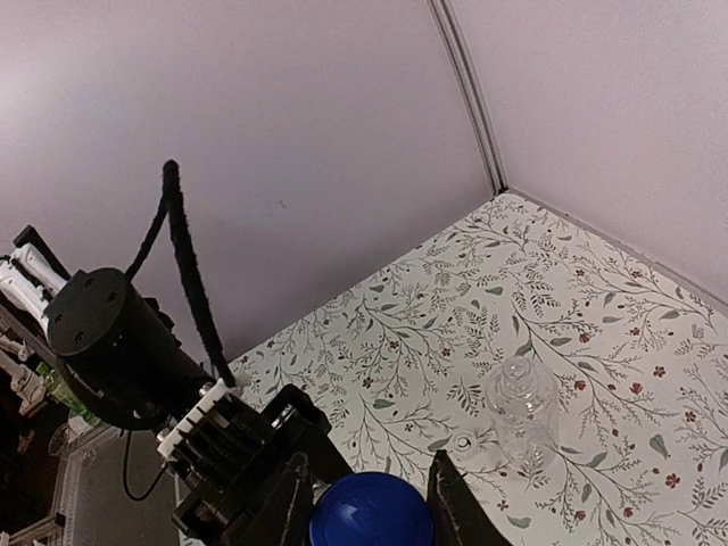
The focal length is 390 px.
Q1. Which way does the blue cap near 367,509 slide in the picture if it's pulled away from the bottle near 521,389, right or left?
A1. Left

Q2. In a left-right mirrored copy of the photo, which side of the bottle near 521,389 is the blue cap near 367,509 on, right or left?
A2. Right

